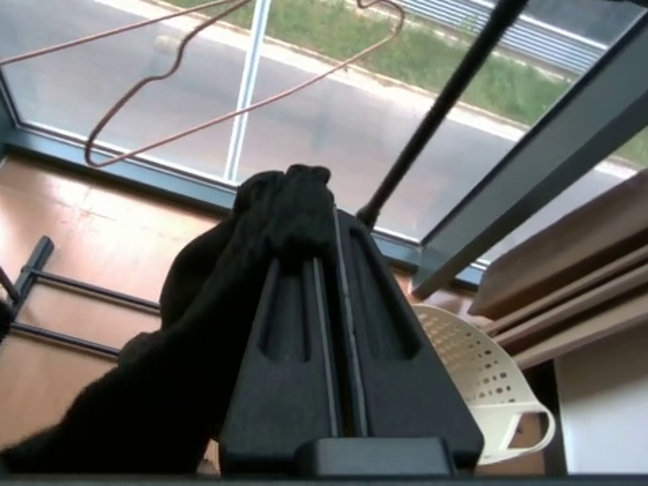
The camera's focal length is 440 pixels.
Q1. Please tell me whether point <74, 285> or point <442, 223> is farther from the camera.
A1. Point <442, 223> is further away.

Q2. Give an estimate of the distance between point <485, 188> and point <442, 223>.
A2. Just about 0.25 m.

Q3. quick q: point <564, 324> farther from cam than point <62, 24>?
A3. yep

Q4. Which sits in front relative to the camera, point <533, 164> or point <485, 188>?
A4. Closer: point <533, 164>

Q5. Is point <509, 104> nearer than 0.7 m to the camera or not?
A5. nope

